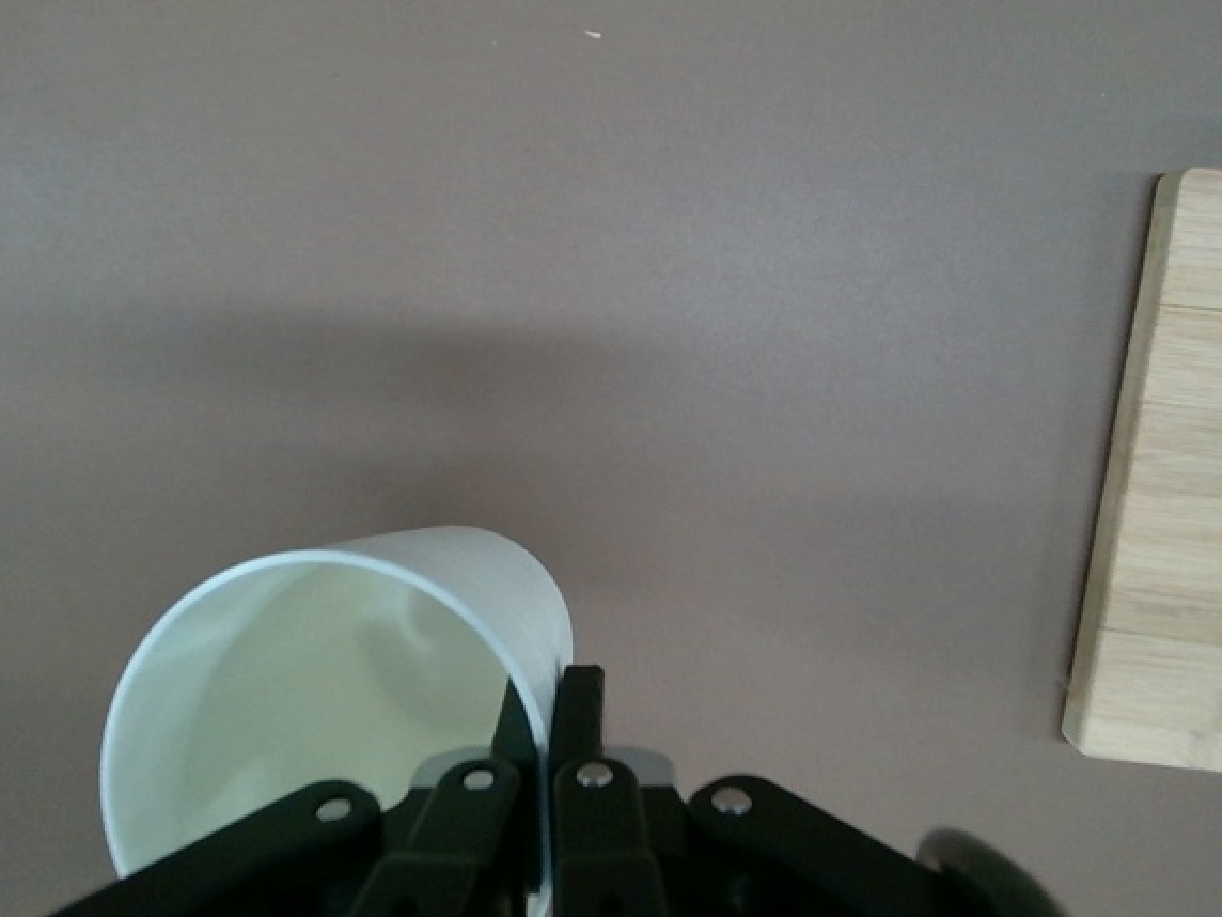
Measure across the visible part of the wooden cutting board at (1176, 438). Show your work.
True span ≈ 23.6 cm
Edges: (1176, 176), (1176, 764)
Span in pixels = 764 − 176 = 588 px
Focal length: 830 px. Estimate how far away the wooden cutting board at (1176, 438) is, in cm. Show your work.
Distance = focal length × true span / span in pixels = 830 × 23.6 / 588 = 33.3 cm
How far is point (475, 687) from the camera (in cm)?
23.3
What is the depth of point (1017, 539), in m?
0.341
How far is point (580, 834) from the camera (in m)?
0.100
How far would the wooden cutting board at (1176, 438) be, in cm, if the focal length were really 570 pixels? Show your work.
Distance = focal length × true span / span in pixels = 570 × 23.6 / 588 = 22.9 cm
